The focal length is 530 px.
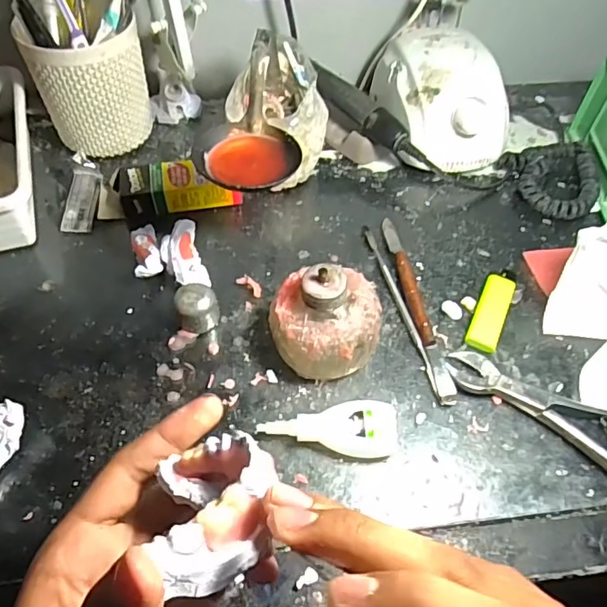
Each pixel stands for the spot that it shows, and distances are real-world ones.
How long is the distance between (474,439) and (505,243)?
185 millimetres

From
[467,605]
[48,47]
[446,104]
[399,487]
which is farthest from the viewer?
[446,104]

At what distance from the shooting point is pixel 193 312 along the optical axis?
37.7cm

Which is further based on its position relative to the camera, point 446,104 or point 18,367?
point 446,104

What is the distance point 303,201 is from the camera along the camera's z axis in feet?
1.564

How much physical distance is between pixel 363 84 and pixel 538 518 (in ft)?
1.492

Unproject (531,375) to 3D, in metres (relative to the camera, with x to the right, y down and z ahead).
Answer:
(0.164, 0.052, 0.379)

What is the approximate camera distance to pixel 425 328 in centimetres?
38.7

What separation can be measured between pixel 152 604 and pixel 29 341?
0.282m

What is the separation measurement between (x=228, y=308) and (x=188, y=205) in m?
0.111

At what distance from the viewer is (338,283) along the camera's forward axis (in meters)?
0.333

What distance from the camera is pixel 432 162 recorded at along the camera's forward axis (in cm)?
47.9

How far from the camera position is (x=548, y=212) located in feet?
1.532

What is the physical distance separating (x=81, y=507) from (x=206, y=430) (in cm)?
6.0

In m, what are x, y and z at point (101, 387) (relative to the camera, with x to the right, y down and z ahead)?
(-0.140, 0.058, 0.363)

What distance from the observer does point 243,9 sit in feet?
1.706

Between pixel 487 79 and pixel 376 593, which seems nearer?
pixel 376 593

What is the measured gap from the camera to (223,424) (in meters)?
0.349

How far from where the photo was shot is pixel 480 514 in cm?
32.4

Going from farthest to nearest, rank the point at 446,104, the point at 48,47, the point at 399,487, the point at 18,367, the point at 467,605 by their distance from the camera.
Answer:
the point at 446,104 → the point at 48,47 → the point at 18,367 → the point at 399,487 → the point at 467,605

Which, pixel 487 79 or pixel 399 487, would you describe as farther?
pixel 487 79

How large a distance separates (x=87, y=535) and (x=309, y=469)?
0.150m

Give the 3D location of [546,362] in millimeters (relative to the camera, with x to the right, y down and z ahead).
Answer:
(178, 43, 386)
